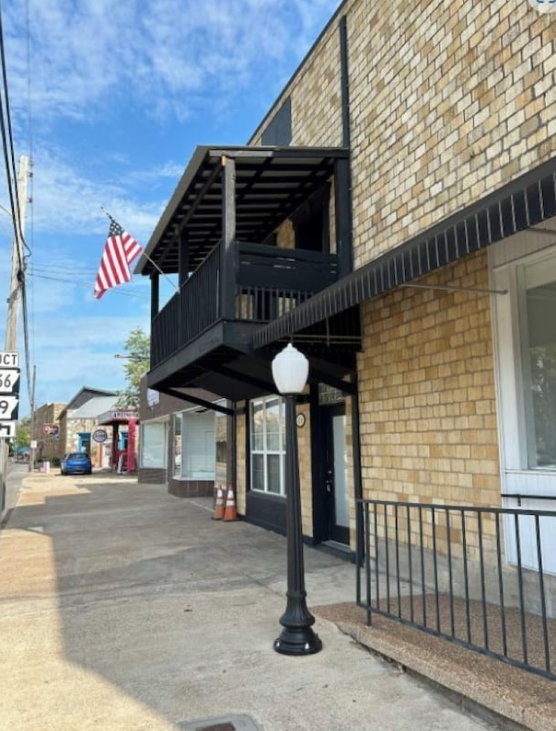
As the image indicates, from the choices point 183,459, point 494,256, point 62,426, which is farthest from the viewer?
point 62,426

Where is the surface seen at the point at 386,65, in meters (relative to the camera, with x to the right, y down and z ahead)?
(1.31, -3.63, 7.44)

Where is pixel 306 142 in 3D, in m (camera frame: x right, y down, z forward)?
(0.45, -3.55, 9.76)

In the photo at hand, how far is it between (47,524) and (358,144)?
9.72 m

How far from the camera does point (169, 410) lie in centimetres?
2133

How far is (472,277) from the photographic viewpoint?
5918 millimetres

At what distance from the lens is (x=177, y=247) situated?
39.4ft

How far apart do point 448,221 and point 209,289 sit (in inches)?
189

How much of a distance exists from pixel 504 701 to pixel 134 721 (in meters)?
2.13

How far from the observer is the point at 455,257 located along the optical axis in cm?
400

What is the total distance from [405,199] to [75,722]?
19.1ft

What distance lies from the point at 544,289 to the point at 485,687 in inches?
130

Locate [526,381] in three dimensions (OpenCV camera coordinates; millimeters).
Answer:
(2169, 136, 5396)

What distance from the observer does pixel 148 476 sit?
25.1 metres

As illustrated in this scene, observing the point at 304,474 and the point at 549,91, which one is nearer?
the point at 549,91

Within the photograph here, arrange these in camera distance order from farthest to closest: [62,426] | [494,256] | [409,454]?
[62,426], [409,454], [494,256]

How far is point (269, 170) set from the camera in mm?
8663

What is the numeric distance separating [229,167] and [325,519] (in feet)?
17.0

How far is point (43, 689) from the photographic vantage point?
4.20m

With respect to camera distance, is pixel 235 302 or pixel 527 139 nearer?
pixel 527 139

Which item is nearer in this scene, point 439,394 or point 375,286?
point 375,286

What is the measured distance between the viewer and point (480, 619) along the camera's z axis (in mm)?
5054

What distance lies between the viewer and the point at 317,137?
9.34m
